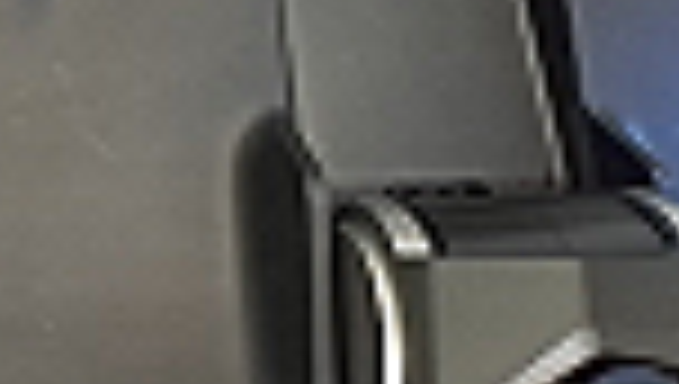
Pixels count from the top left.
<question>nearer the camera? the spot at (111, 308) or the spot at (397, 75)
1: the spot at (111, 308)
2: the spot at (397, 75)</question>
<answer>1: the spot at (111, 308)</answer>
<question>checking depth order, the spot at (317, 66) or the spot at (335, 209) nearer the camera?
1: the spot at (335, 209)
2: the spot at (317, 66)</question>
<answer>1: the spot at (335, 209)</answer>
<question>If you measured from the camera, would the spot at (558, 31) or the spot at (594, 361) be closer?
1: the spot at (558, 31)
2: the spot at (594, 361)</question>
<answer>2: the spot at (594, 361)</answer>
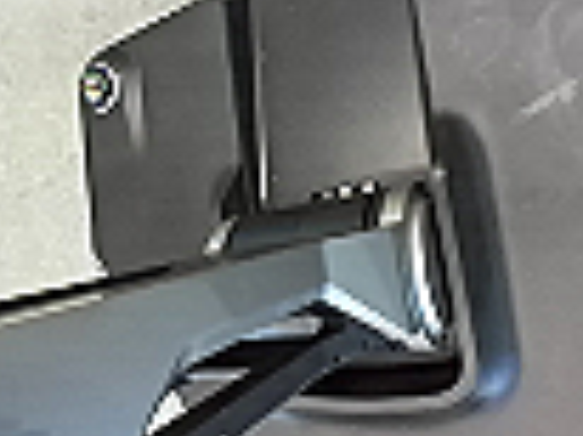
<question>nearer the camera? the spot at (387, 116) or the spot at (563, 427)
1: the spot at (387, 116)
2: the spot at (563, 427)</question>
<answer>2: the spot at (563, 427)</answer>
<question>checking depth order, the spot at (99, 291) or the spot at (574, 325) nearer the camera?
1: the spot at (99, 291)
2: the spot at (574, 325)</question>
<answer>1: the spot at (99, 291)</answer>
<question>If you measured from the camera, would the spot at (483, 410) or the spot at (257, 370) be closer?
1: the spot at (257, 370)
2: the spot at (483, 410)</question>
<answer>1: the spot at (257, 370)</answer>
